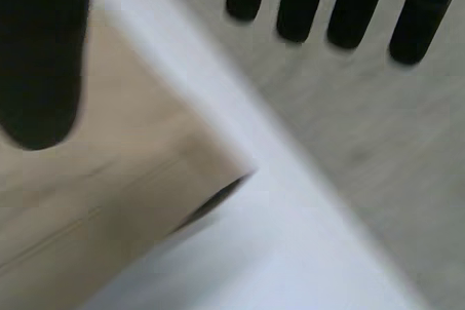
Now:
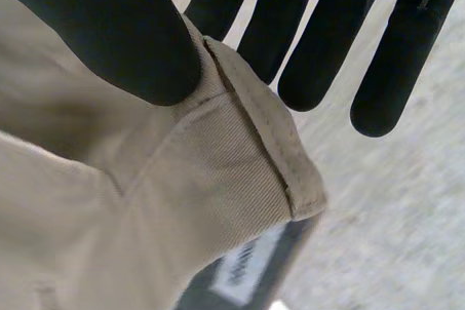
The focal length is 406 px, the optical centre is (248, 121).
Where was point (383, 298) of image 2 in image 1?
[390, 146]
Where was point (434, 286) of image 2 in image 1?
[442, 140]
